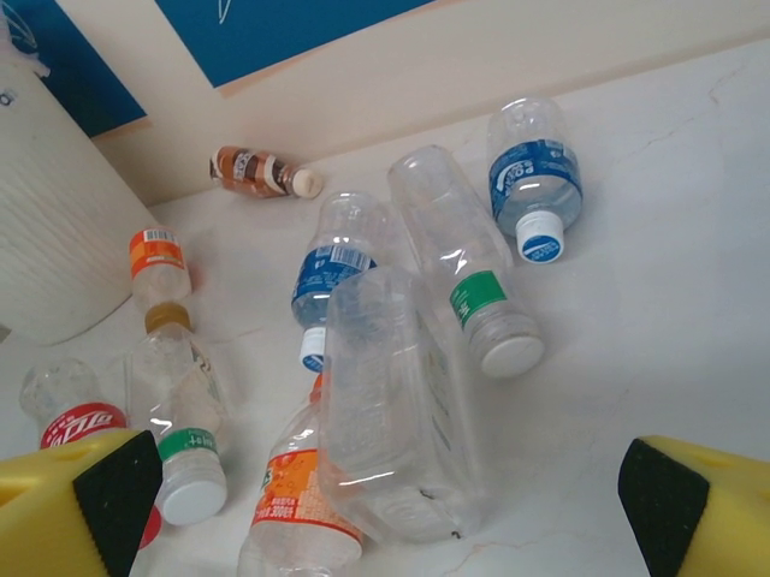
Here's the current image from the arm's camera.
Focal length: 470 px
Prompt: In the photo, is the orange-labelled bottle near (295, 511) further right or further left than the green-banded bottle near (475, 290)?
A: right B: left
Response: B

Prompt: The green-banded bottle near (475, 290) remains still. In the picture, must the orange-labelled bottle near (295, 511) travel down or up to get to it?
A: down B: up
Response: B

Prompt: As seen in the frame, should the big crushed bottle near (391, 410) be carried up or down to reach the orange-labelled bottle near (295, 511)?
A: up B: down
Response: B

